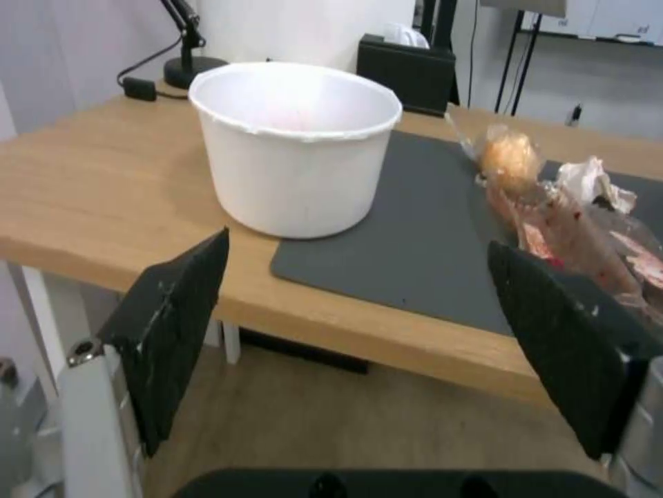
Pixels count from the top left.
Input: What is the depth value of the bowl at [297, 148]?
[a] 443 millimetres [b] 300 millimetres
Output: [b] 300 millimetres
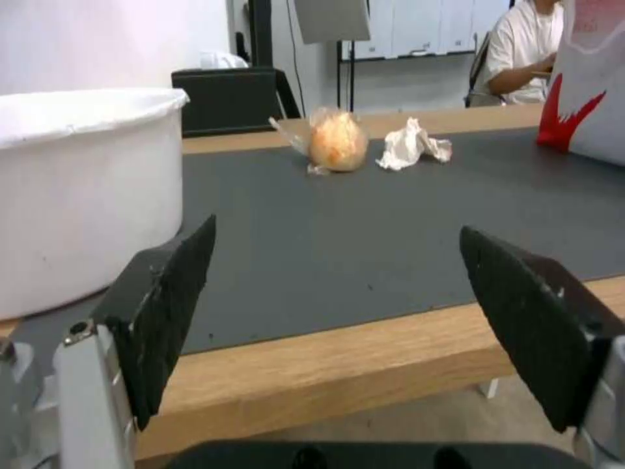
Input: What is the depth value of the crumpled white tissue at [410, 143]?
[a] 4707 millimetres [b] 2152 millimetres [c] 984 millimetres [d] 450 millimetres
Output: [d] 450 millimetres
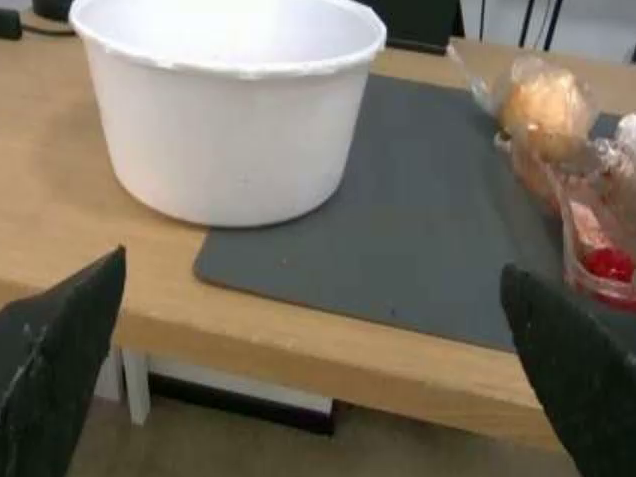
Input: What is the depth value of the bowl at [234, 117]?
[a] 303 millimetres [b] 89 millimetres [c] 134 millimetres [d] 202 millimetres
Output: [a] 303 millimetres
